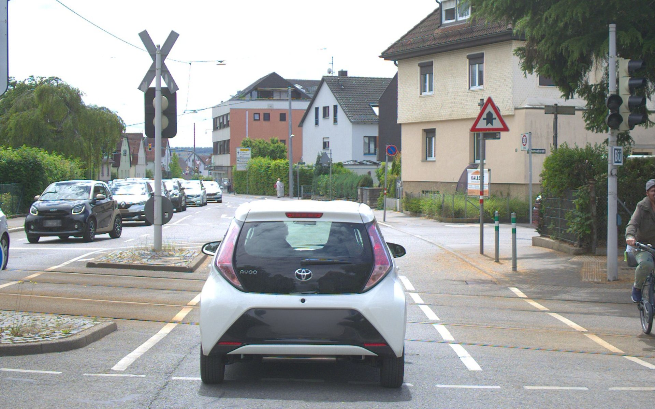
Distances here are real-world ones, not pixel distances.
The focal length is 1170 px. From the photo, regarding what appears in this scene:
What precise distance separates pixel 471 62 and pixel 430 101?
3.70 m

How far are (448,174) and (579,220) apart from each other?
25771 millimetres

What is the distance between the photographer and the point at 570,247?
23.4 meters

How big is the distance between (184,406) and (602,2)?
42.1 feet

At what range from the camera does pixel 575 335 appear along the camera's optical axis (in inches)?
512

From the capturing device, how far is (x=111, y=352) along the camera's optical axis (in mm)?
10837

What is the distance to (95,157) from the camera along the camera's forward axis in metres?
65.1

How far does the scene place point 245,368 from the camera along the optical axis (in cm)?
861

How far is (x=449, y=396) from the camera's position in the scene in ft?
29.8

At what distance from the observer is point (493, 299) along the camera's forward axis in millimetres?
16757

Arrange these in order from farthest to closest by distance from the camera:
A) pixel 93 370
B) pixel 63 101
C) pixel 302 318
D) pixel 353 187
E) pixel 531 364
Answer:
pixel 353 187 → pixel 63 101 → pixel 531 364 → pixel 93 370 → pixel 302 318

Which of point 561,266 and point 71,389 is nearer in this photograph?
point 71,389

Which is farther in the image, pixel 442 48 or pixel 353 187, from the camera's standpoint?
pixel 353 187

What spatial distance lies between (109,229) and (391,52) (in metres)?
24.9

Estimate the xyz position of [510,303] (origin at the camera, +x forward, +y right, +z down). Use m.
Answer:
(16.24, 2.58, 1.42)

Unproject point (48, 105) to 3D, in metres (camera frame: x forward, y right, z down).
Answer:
(68.18, -16.12, -5.52)

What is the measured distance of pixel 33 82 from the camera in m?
74.5

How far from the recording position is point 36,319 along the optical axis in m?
12.8

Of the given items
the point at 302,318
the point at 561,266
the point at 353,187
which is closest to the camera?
the point at 302,318

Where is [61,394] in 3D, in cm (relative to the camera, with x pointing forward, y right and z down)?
(857, -194, 141)

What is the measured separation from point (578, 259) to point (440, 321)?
8.50 meters

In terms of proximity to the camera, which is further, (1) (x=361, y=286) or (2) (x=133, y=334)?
(2) (x=133, y=334)

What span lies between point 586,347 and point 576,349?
14cm
